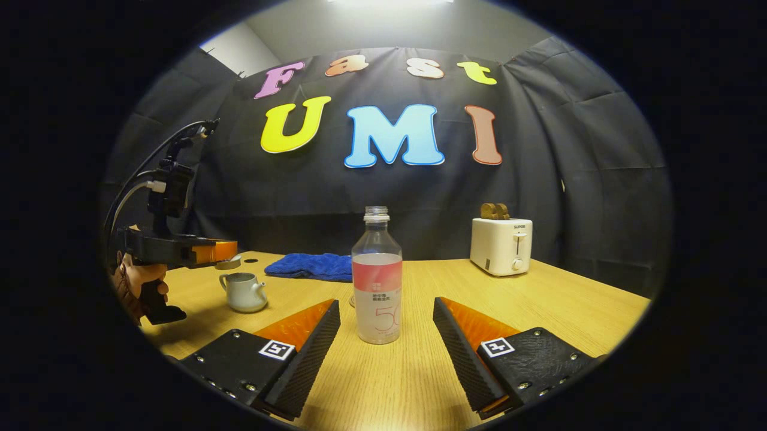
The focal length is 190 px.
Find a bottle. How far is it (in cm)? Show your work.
Position in the image: (376, 250)
Edge pixels: (352, 275), (401, 275)
Apparent size = 401 - 352 = 49 px
Physical size ≈ 5.2 cm
Depth = focal length * physical size / apparent size = 190 * 5.2 / 49 = 20.2 cm
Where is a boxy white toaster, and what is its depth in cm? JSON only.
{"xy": [501, 237], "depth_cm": 40.1}
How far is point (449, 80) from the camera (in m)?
0.615
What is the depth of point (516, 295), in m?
0.298
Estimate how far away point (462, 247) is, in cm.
65.1
